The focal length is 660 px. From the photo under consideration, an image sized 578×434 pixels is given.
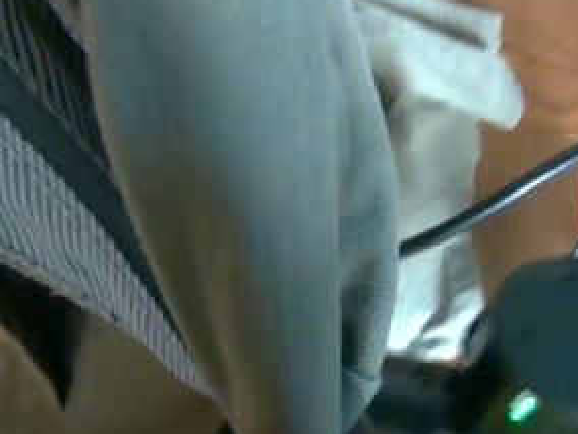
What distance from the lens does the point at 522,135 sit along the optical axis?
517mm

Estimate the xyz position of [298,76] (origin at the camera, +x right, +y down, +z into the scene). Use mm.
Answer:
(1, -17, 81)

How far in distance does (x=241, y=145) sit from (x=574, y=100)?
0.548 meters

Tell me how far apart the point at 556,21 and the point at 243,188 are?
0.521 metres

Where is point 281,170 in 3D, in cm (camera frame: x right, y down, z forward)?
(-0.1, -0.6, 8.1)

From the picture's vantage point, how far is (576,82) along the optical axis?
555mm

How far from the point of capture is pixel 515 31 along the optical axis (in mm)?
491

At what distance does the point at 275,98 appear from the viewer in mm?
79

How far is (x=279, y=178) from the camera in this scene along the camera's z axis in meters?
0.080

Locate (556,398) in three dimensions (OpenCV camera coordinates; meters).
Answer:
(0.079, 0.053, 0.195)

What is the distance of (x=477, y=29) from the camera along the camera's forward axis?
1.486ft

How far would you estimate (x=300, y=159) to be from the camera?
8.2cm

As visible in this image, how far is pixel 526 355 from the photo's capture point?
202mm

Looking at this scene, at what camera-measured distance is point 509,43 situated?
488 mm
